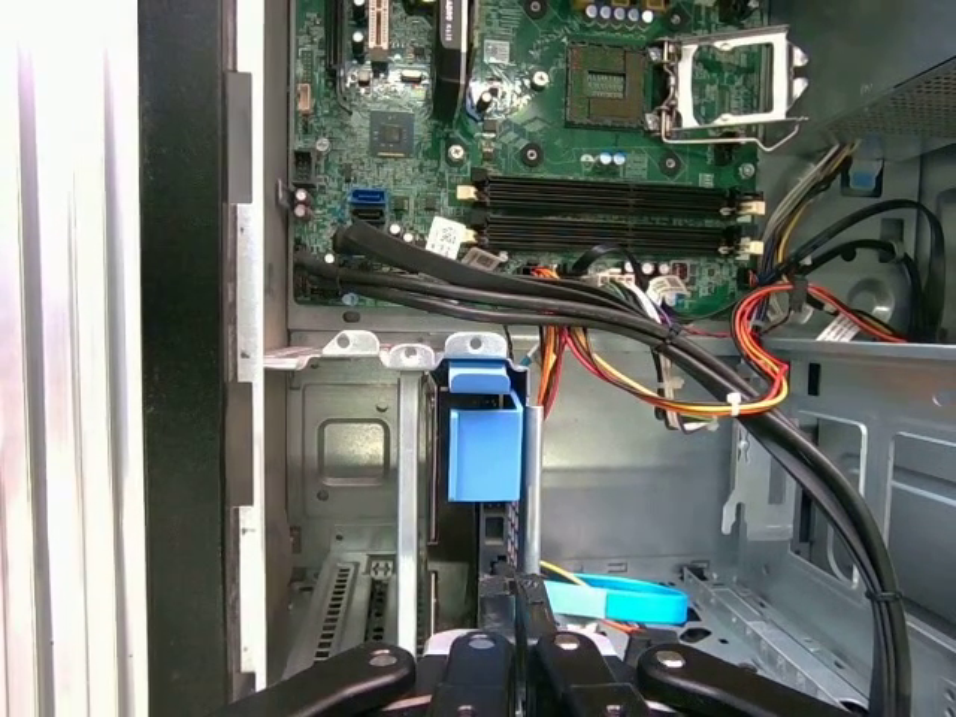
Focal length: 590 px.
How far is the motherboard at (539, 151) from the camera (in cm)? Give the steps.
Real span ≈ 24.4 cm
Endpoints: (291, 144), (756, 158)
Apparent span = √((756 − 291)² + (158 − 144)²) = 465 px
Depth = focal length × real span ÷ apparent span = 590 × 24.4 ÷ 465 = 31.0 cm
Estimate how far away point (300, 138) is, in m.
0.29
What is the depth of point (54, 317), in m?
0.30
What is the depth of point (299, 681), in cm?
9.6
